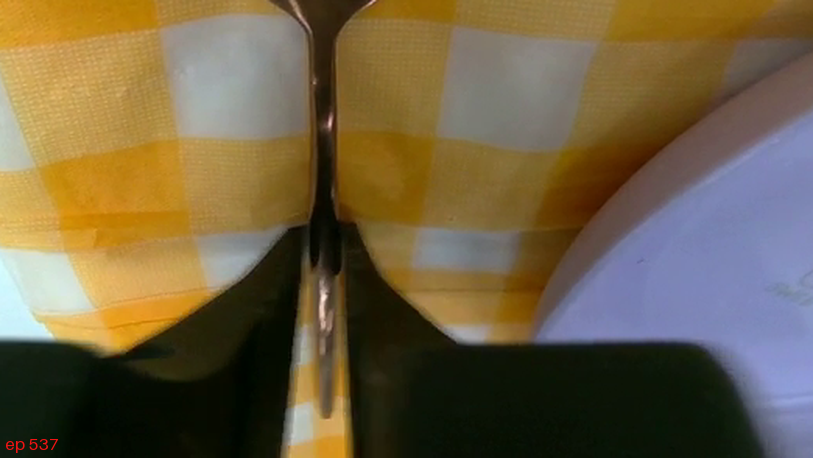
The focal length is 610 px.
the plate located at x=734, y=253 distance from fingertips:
10.2 cm
